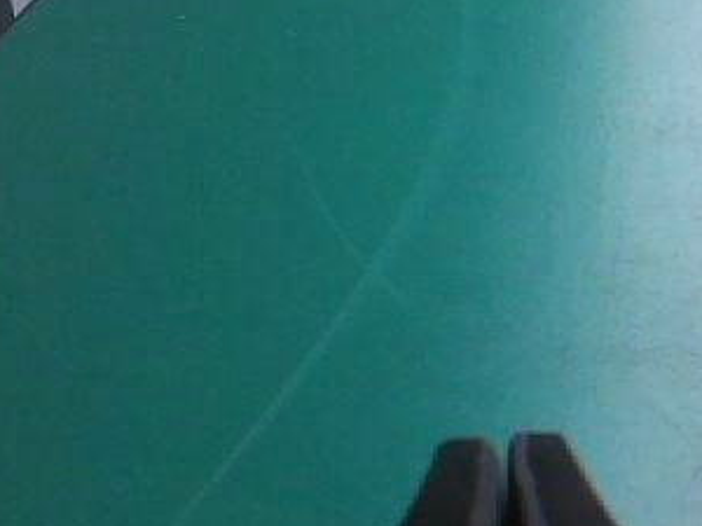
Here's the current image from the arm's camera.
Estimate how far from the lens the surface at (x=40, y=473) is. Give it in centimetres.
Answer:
32.1
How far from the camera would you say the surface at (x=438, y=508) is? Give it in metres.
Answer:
0.099
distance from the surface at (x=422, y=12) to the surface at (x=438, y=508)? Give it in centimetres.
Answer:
41.5
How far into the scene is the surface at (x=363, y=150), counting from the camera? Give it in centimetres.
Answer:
42.2
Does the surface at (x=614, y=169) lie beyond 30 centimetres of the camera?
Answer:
yes
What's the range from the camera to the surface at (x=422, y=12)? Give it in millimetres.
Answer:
493
